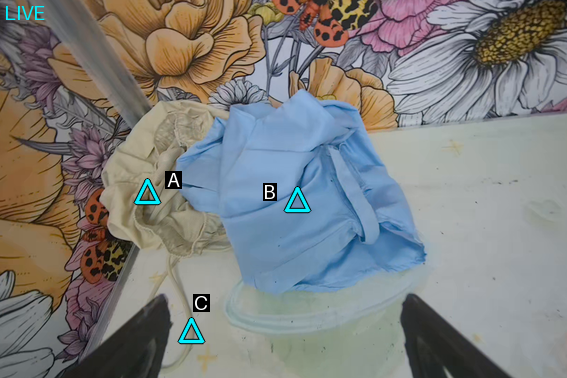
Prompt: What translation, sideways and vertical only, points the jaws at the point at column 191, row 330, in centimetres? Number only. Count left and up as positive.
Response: (12.0, -20.8)

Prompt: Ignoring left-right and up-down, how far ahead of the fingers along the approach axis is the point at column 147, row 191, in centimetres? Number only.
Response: 25.8

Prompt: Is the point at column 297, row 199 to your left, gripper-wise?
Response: No.

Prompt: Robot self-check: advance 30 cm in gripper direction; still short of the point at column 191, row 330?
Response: No.

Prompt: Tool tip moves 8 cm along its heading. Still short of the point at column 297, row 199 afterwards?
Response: Yes.

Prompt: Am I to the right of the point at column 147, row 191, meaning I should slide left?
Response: Yes.

